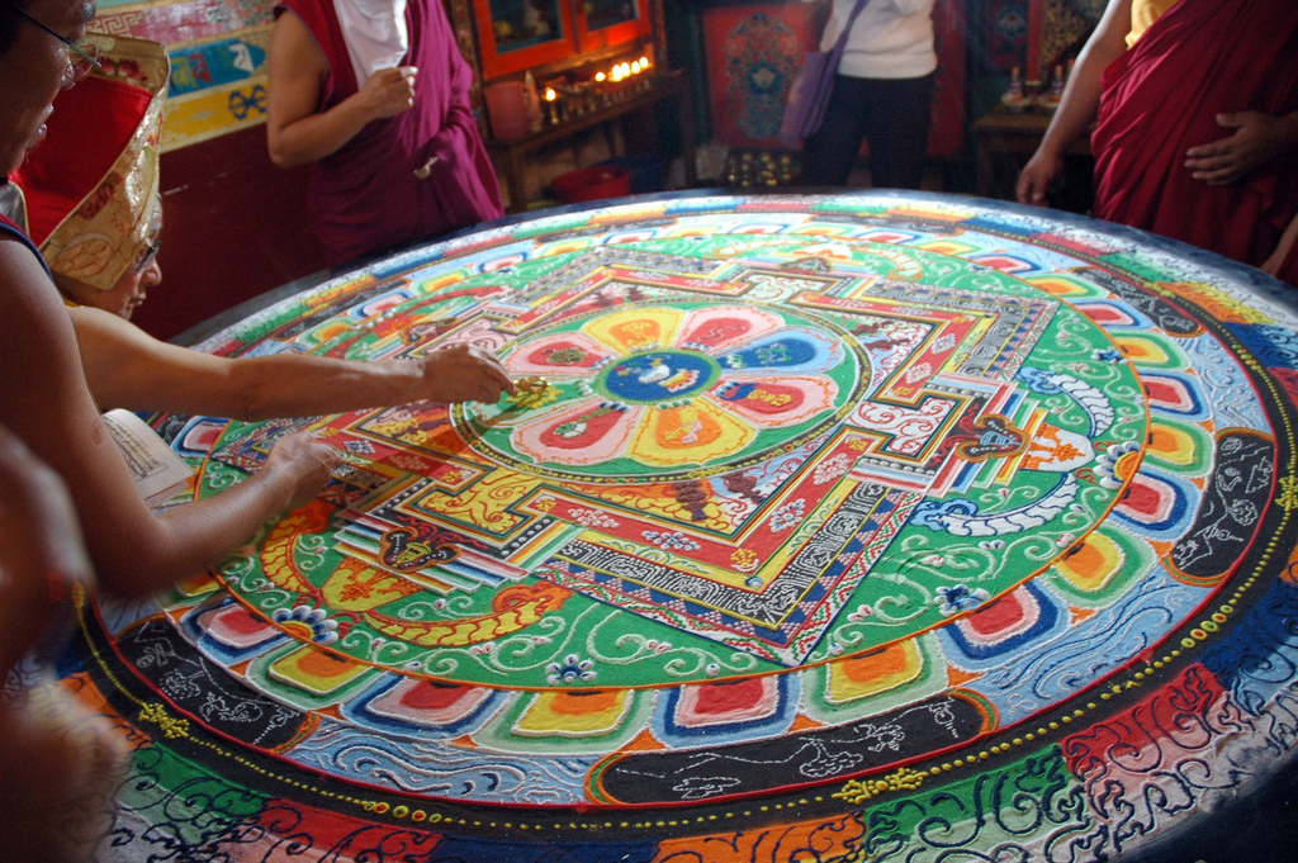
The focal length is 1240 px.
Q1. Out of the red bucket and the yellow brocade hat, which is closer in?
A1. the yellow brocade hat

Q2. width check, the black trousers vs 0.5 meters: is it wider
A2. no

Q3. Where along the depth axis is the black trousers, counting from the camera?
A3. 3.40 meters

Q4. How far off is the black trousers near column 873, row 124 from the yellow brocade hat near column 102, row 166?
A4. 2.24 meters

